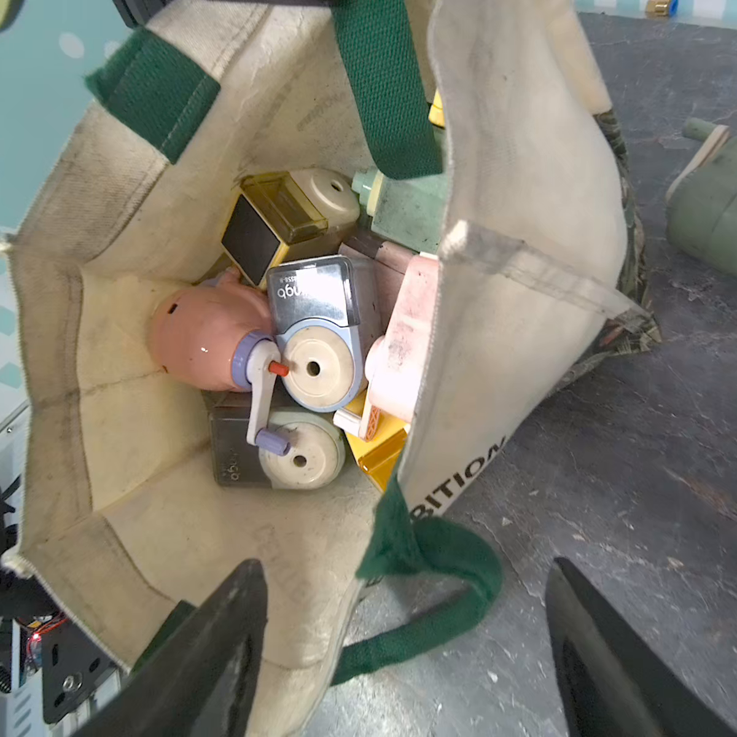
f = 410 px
**Question:** If the wrist camera were aimed at the round pink sharpener located at (204, 339), which way should it pan to aim at the blue-grey sharpener located at (319, 319), left or right?
**Answer:** right

**Question:** If the blue-grey sharpener located at (319, 319) stays put and the round pink sharpener located at (204, 339) is nudged sideways toward it, is the round pink sharpener located at (204, 339) nudged right or left?
**Answer:** right

**Question:** Sliding a ruler held flat across the picture from its bottom edge upward, which of the round pink sharpener located at (204, 339) or the yellow sharpener located at (274, 223) does the ruler reach first?
**Answer:** the round pink sharpener

